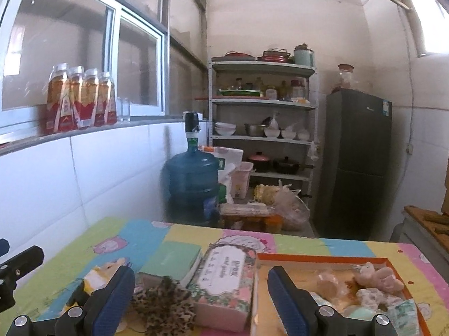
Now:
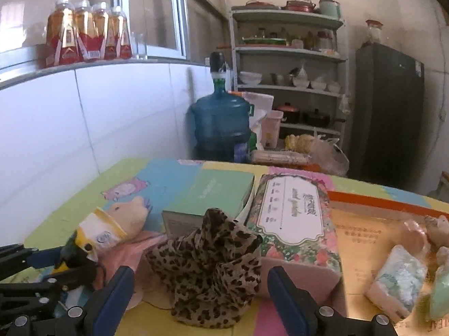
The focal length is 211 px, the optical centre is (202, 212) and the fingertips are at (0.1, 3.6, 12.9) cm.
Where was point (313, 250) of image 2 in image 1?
[227, 299]
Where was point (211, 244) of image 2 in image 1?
[166, 294]
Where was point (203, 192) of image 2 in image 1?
[163, 260]
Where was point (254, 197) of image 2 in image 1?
[199, 262]
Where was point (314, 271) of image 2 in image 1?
[228, 311]
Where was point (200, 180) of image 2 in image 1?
[163, 249]
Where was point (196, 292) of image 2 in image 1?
[160, 321]
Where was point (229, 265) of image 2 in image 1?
[174, 306]
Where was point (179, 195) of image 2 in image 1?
[149, 262]
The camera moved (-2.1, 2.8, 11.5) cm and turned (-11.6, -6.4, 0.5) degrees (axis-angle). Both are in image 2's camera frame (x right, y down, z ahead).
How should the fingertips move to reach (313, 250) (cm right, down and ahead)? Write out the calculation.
Match in image 1: (227, 299)
Lens distortion: too large to triangulate
Estimated depth ≈ 13.6 cm
Right of the camera ≈ 8.0 cm
Down from the camera ≈ 2.8 cm
Offset = (right, down, depth) - fingertips = (8.0, 2.8, 13.6) - (0.1, 3.6, 12.9) = (7.9, -0.8, 0.7) cm
If I closed now, would that point be between the fingertips? no
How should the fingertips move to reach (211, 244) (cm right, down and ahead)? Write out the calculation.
Match in image 1: (166, 294)
Lens distortion: too large to triangulate
Estimated depth ≈ 14.0 cm
Right of the camera = (x - centre x) * depth / focal length = (211 - 202) * 14.0 / 211 = 0.6 cm
Down from the camera = (y - centre y) * depth / focal length = (244 - 212) * 14.0 / 211 = 2.1 cm
Offset = (right, down, depth) - fingertips = (0.6, 2.1, 14.0) - (0.1, 3.6, 12.9) = (0.5, -1.5, 1.1) cm
If I closed now, would that point be between the fingertips? maybe
